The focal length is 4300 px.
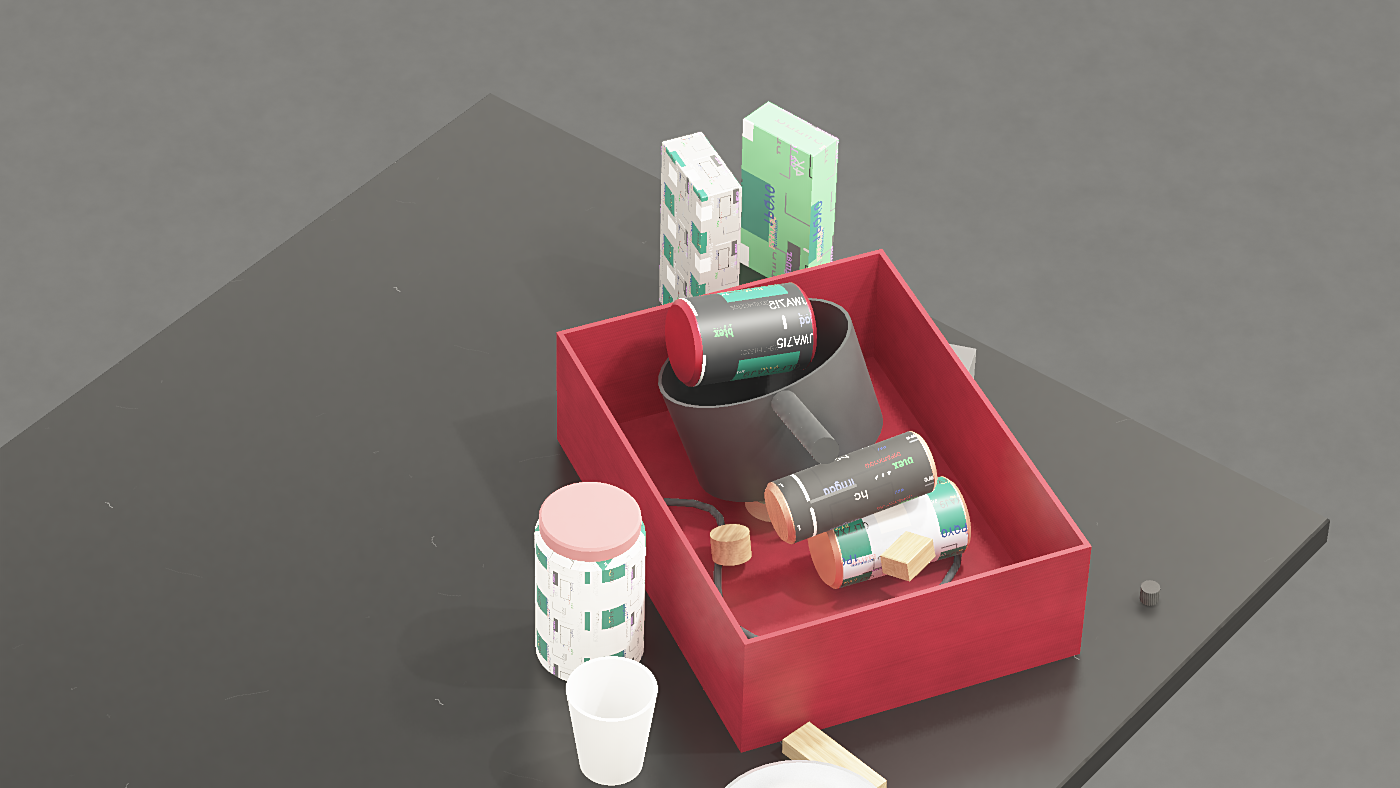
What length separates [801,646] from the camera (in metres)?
3.356

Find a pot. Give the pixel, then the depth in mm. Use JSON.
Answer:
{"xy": [778, 421], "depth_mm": 3520}

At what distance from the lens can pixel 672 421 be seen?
12.131ft

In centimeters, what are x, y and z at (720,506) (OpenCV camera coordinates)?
(1.7, 9.5, 361.8)

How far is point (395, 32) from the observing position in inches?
221.98

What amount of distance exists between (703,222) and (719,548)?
0.991ft

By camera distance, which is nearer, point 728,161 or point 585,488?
point 585,488

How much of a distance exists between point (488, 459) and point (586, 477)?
3.63 inches

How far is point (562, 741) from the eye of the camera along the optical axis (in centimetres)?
341.3

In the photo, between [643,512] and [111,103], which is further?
[111,103]

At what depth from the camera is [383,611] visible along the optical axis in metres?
3.520

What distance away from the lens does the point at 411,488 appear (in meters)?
3.632

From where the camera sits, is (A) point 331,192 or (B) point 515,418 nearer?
(B) point 515,418

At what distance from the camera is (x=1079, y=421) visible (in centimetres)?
371.2

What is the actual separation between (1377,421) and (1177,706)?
552mm

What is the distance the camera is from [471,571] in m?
3.557

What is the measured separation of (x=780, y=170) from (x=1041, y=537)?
0.455 metres

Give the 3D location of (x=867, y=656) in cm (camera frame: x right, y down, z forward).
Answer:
(13.2, 20.7, 339.5)
